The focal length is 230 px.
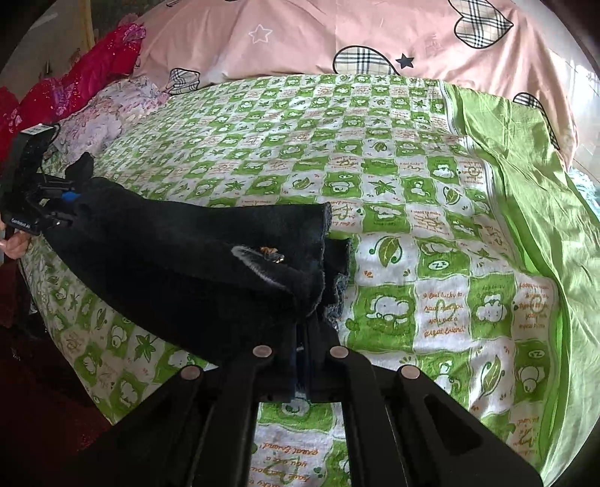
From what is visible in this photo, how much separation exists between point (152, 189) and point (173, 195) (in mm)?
61

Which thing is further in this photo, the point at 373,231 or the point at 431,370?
the point at 373,231

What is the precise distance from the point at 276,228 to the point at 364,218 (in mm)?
77

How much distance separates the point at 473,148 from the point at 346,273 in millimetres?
300

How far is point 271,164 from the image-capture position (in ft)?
0.915

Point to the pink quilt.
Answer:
[337, 33]

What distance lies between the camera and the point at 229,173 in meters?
0.280

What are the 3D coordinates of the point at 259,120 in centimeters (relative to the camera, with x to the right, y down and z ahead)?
(-7.4, -24.6, 39.6)

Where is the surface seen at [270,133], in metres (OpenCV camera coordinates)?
(-0.046, -0.192, 0.356)

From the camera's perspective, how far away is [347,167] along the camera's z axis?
0.249 m

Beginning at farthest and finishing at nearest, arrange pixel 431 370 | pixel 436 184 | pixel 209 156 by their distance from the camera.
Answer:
pixel 209 156 → pixel 436 184 → pixel 431 370

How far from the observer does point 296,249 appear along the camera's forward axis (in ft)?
0.481

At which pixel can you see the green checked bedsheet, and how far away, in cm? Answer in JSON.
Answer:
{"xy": [412, 187], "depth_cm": 21.3}

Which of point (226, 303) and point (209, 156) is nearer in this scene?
point (226, 303)

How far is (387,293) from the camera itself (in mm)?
137

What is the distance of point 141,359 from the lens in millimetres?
128

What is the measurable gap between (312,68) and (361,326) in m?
0.580

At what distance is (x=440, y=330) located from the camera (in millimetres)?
115

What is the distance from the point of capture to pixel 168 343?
0.443ft
